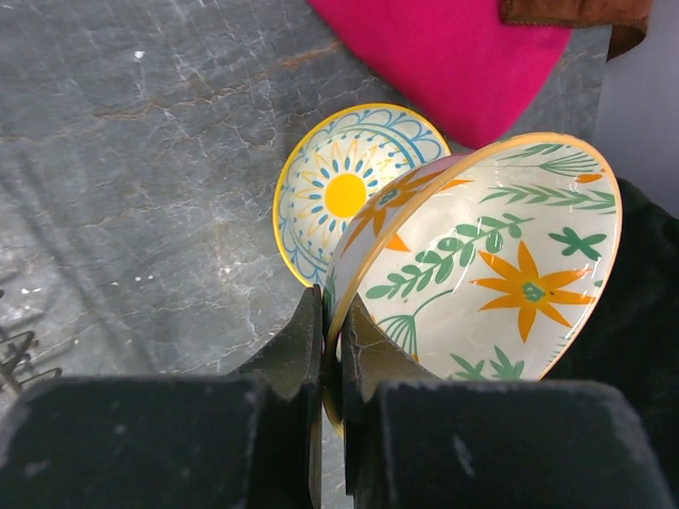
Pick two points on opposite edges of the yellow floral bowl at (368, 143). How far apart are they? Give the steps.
Actual size ≈ 11.0 cm
Edge pixels: (278, 246), (410, 110)
Apparent size = √((410 - 278)² + (246 - 110)²) = 190 px
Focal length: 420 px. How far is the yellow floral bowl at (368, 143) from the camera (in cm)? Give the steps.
Depth = focal length × actual size / apparent size = 420 × 11.0 / 190 = 24.3 cm
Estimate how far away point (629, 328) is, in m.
0.255
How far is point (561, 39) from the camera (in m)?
0.289
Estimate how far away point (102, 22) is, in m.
0.216
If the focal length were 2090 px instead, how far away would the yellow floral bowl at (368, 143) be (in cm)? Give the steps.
Depth = focal length × actual size / apparent size = 2090 × 11.0 / 190 = 121.0 cm
